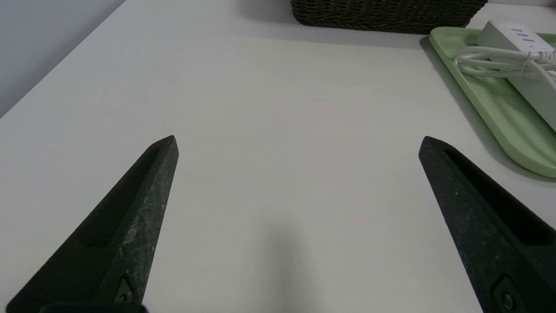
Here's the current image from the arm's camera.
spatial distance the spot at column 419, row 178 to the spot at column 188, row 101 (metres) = 0.209
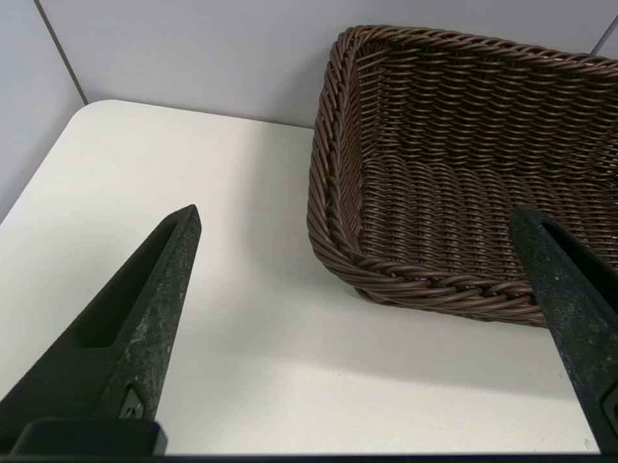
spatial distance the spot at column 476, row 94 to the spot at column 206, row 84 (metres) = 0.218
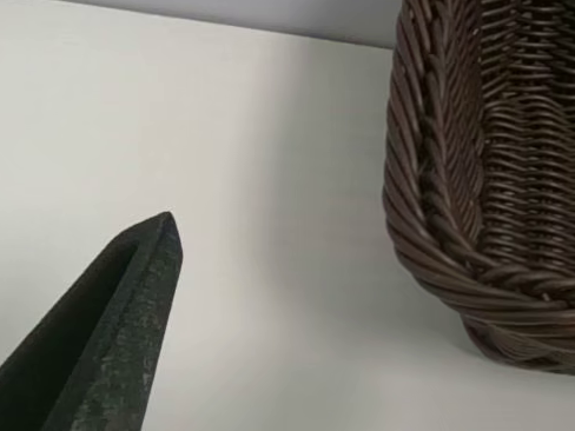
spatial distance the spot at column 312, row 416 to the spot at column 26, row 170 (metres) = 0.161
